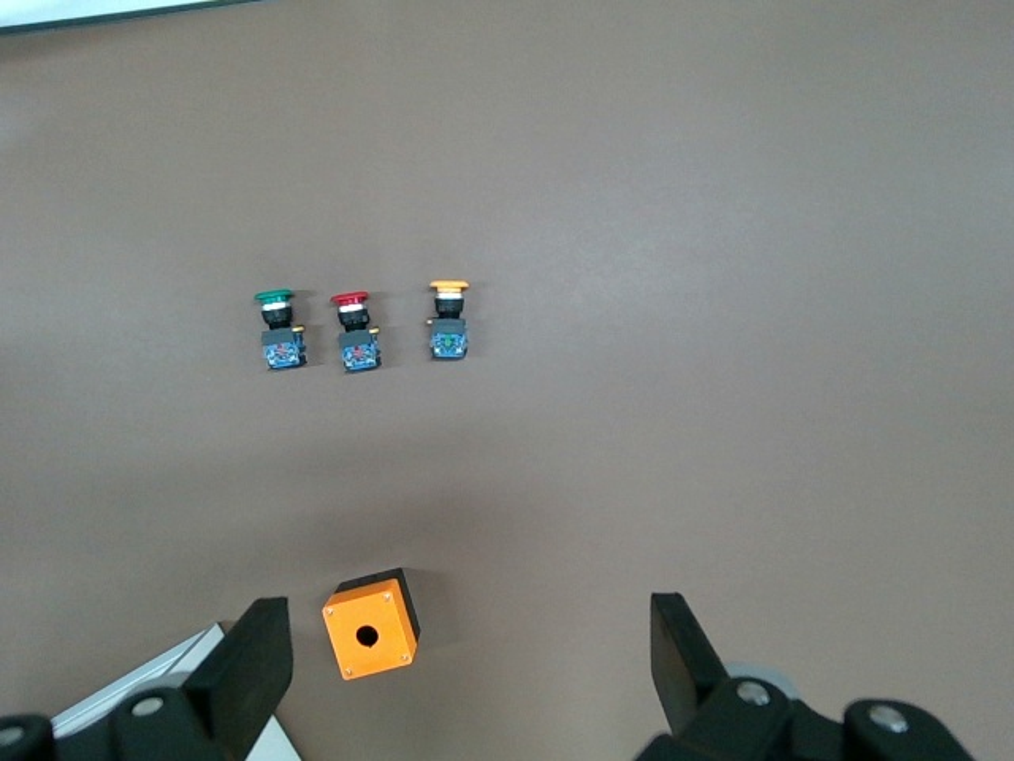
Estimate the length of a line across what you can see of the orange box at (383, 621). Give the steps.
Physical size ~ 8.5 cm
Edges: (330, 637), (414, 613)
Size in pixels = sqrt((414 - 330)**2 + (637 - 613)**2) = 87 px
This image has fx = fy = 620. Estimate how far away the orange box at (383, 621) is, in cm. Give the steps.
Distance from the camera = focal length * physical size / size in pixels = 620 * 8.5 / 87 = 60.6 cm
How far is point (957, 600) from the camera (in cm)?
66.4
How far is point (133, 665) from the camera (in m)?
0.669
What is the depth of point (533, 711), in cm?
67.6
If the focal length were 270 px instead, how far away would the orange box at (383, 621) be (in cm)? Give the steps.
Distance from the camera = focal length * physical size / size in pixels = 270 * 8.5 / 87 = 26.4 cm
